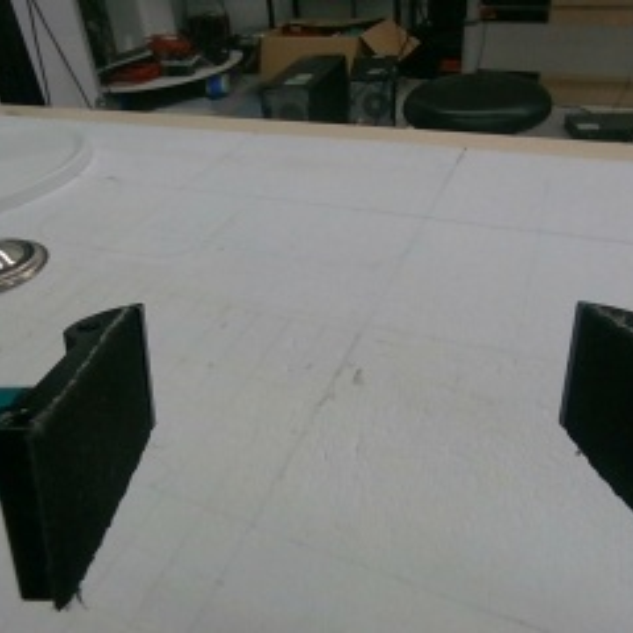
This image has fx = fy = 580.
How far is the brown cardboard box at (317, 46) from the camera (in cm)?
277.1
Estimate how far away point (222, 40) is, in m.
3.253
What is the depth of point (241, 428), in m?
0.252
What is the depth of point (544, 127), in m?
2.037
